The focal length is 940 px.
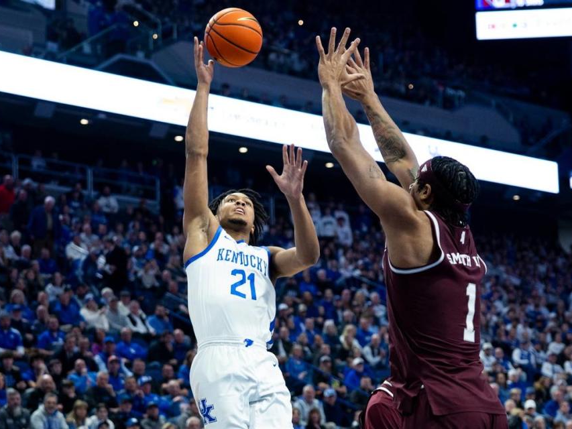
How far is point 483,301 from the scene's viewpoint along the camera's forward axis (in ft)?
70.6

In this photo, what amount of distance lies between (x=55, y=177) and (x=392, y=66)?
10.5m

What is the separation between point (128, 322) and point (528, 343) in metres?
9.39

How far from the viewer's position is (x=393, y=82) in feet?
81.6

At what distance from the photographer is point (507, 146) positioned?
24731 mm

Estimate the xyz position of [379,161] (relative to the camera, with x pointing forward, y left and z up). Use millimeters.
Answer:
(22174, -2219, 1260)

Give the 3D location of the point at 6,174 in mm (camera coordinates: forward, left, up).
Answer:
(18988, 5645, 805)

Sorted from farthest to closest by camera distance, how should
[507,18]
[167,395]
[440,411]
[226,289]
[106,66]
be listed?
1. [507,18]
2. [106,66]
3. [167,395]
4. [226,289]
5. [440,411]

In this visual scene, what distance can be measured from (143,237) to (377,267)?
19.4ft

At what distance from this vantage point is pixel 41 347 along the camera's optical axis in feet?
41.2

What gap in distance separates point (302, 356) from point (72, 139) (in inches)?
395

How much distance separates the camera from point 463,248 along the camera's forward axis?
4.38 metres

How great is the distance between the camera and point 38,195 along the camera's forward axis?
17.0 m

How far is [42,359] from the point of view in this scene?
479 inches

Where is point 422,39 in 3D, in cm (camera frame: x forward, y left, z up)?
(3129, -454, 583)

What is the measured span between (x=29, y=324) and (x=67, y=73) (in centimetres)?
657

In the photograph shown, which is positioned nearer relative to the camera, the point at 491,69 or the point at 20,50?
the point at 20,50

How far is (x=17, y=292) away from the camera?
1318 cm

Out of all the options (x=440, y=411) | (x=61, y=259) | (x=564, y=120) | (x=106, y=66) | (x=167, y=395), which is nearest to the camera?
(x=440, y=411)

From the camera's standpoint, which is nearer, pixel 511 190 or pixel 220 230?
pixel 220 230

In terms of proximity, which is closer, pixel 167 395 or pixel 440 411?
pixel 440 411

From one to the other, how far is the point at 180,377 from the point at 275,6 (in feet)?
53.5

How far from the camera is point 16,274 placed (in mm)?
14009
